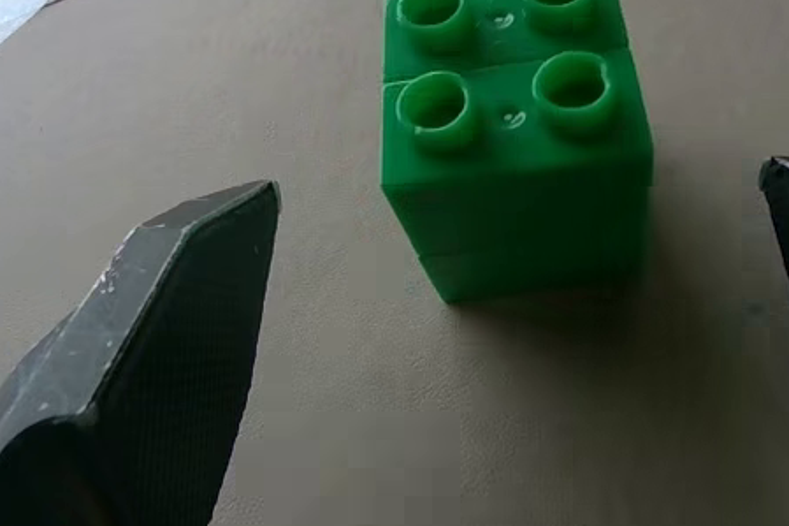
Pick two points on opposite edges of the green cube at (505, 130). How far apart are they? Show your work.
Real size: about 3.2 cm
Endpoints: (384, 147), (643, 112)
Apparent size = sqrt((643 - 384)^2 + (147 - 112)^2) = 261 px
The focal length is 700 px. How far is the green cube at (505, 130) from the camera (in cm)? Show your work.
Distance from the camera = focal length * real size / apparent size = 700 * 3.2 / 261 = 8.6 cm
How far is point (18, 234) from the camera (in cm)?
15.1
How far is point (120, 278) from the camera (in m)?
0.066
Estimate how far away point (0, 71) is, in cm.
18.9
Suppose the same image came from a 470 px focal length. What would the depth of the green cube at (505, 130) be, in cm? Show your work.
Distance from the camera = focal length * real size / apparent size = 470 * 3.2 / 261 = 5.8 cm
